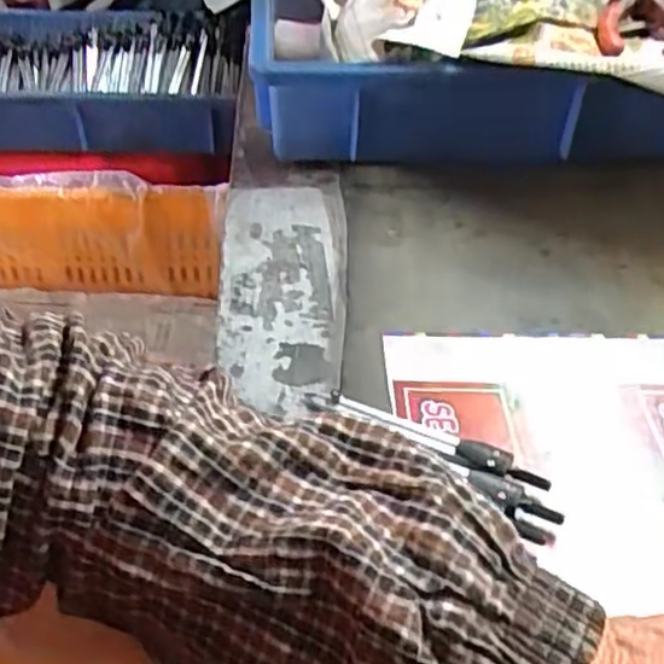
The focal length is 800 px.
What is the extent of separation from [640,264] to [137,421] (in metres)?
0.338

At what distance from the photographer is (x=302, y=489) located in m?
0.259

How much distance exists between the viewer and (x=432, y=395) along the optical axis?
1.285ft

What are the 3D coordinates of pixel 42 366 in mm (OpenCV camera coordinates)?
(-96, 11, 262)

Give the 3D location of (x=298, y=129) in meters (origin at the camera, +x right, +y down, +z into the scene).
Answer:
(-0.023, -0.142, 0.557)

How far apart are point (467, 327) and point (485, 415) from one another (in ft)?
0.203

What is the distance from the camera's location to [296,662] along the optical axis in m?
0.238

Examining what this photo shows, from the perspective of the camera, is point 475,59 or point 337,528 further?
point 475,59

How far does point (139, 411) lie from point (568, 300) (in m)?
0.276

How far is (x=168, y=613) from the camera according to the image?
253 mm

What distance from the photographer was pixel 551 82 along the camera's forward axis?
0.492 m

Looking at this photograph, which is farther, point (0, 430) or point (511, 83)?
point (511, 83)

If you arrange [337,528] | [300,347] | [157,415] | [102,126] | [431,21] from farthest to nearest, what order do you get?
[102,126]
[431,21]
[300,347]
[157,415]
[337,528]

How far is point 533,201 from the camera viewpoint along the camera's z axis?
525 mm

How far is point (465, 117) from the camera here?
21.33 inches

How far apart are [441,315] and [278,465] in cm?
19.9

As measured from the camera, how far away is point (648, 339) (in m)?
0.427

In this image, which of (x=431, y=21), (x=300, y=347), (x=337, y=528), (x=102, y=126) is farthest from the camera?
(x=102, y=126)

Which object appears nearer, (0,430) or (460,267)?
(0,430)

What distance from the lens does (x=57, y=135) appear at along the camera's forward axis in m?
0.889

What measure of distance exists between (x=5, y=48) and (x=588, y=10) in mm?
678

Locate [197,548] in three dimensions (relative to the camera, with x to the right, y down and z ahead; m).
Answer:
(-0.041, 0.065, 0.240)

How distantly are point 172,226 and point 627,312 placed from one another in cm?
46.4
